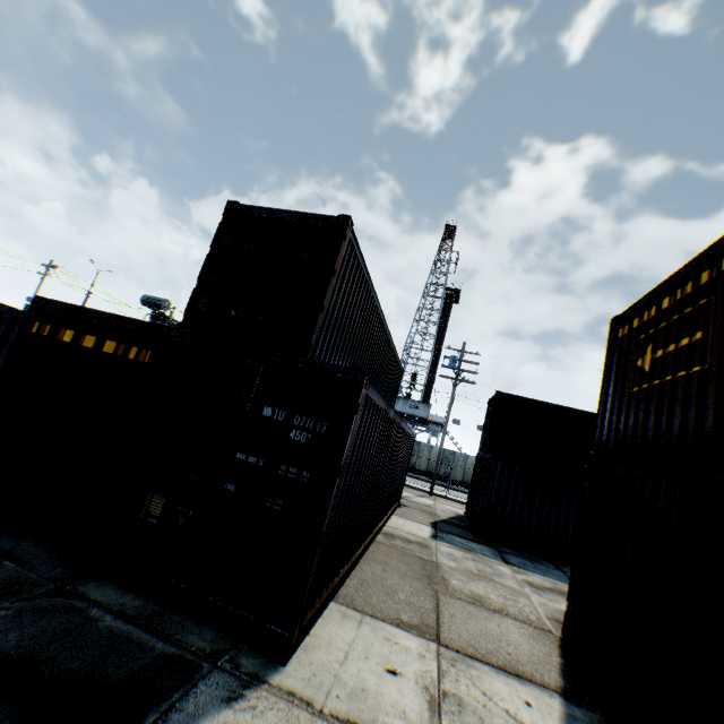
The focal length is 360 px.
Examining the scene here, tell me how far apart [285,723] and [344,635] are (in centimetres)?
158

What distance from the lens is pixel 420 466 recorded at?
1497 inches

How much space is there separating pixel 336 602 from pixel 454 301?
52.6 meters

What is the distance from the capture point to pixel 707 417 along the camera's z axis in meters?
4.23

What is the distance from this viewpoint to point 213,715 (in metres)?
2.75

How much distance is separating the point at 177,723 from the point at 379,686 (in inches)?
75.4

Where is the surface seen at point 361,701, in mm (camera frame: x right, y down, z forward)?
(-5, 3122, 3324)

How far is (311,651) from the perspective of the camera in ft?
12.7

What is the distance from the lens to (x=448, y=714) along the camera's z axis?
3482 millimetres

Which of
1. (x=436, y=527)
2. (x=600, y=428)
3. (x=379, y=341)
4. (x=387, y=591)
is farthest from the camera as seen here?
(x=436, y=527)

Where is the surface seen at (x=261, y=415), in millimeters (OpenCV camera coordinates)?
(-1180, 633, 4266)

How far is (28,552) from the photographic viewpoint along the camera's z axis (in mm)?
4203

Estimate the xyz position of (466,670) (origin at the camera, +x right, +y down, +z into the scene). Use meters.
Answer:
(1.25, 3.68, 4.32)

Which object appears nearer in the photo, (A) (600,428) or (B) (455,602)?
(B) (455,602)

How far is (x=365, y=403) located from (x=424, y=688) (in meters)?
3.08

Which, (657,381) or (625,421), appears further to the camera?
(625,421)

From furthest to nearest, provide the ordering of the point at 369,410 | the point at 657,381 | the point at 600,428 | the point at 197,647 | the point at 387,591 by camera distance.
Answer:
the point at 600,428
the point at 387,591
the point at 657,381
the point at 369,410
the point at 197,647

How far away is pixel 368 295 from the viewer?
903 centimetres

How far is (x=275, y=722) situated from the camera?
2.85 m

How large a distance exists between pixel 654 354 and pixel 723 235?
1845 millimetres

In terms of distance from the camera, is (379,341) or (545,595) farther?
(379,341)

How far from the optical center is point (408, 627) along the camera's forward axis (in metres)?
4.97

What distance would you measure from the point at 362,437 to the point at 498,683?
3235mm
